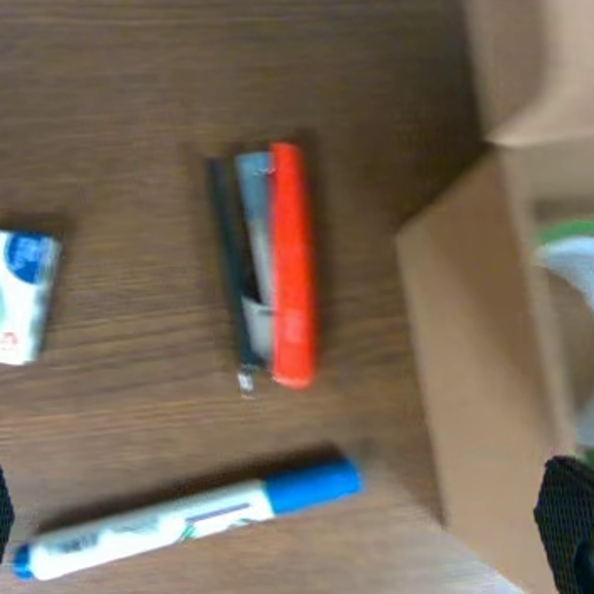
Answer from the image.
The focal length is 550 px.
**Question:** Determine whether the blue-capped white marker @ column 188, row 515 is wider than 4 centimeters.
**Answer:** Nope.

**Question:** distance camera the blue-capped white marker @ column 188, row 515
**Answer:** 21.4 centimeters.

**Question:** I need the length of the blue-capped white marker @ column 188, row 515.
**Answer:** 14.1 centimeters.

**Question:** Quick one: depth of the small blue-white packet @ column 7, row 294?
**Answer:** 22.0 centimeters.

